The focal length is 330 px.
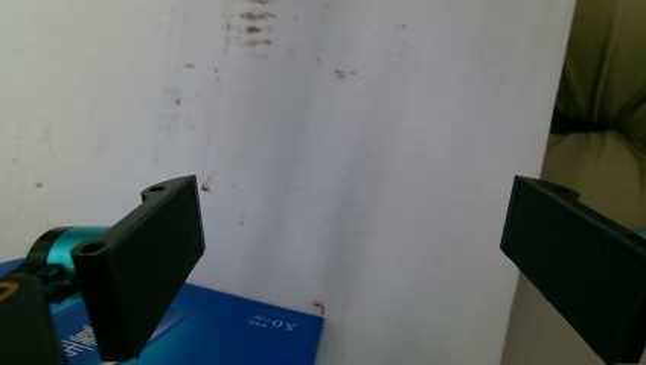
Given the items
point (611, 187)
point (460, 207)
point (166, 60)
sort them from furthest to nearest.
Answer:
point (611, 187)
point (166, 60)
point (460, 207)

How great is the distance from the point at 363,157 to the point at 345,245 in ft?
0.231

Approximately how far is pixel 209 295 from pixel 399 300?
0.495 ft

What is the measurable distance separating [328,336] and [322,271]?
53mm

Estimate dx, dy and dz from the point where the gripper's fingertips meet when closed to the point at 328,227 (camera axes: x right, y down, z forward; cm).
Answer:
(-0.5, 2.9, 14.8)

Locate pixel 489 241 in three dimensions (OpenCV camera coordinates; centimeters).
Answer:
(12.8, 4.5, 24.9)

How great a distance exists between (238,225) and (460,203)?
175 mm

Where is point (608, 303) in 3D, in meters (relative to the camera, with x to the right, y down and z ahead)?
(0.059, 0.025, 0.067)

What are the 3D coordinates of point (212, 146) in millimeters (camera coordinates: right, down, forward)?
(-89, -28, 269)

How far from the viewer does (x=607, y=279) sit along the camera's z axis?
67mm

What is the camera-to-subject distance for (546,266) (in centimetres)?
8.4

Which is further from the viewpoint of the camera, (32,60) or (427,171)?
(32,60)

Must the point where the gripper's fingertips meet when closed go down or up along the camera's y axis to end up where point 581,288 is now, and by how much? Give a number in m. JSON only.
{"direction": "down", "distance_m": 0.017}

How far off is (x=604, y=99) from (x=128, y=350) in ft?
1.654

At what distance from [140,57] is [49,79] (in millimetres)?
87

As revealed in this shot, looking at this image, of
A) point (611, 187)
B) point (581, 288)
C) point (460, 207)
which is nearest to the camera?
point (581, 288)

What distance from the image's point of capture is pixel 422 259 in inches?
9.98

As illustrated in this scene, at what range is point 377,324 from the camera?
25.8 centimetres

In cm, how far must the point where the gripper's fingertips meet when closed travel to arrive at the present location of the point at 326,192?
14.7

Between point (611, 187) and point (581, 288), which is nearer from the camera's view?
point (581, 288)

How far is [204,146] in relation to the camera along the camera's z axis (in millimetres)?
269

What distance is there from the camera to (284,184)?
26.3 cm

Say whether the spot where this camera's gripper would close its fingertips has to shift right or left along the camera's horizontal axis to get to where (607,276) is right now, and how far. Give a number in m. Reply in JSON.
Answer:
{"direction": "right", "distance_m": 0.048}

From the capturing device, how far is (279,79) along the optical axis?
26.2 cm

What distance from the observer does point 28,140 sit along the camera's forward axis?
0.945ft

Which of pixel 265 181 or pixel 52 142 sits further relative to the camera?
pixel 52 142

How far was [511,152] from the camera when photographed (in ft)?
0.806
